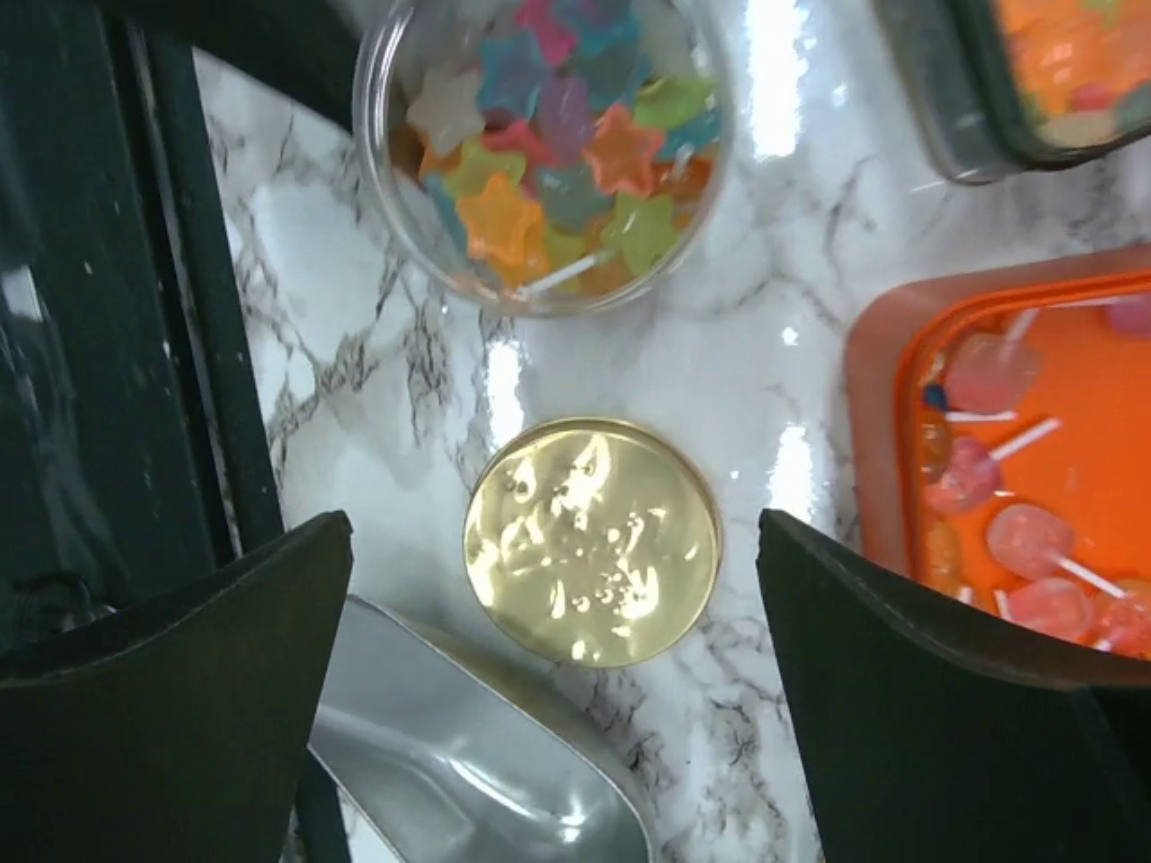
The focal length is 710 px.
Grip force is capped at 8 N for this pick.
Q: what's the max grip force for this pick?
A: 8 N
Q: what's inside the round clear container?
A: Colorful star-shaped pieces
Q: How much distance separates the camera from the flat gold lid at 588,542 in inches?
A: 8.9
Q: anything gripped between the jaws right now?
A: No, nothing gripped
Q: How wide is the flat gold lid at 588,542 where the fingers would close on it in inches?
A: 3.2
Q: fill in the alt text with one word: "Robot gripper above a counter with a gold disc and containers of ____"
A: Candy
